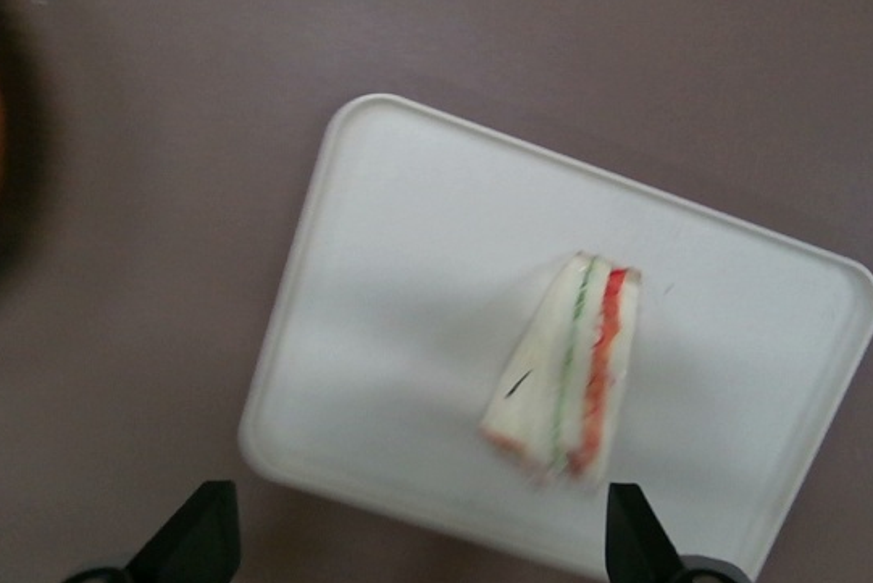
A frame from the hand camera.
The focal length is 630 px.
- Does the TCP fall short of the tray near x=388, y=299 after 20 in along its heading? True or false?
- False.
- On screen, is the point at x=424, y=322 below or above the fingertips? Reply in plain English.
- In the photo, the point at x=424, y=322 is above the fingertips.
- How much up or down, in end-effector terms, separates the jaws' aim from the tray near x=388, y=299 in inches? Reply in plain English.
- Should be 0.2 in up.
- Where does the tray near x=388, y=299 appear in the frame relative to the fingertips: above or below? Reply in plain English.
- In the frame, the tray near x=388, y=299 is above the fingertips.
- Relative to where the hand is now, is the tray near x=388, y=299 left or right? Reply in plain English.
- Left for the tray near x=388, y=299.
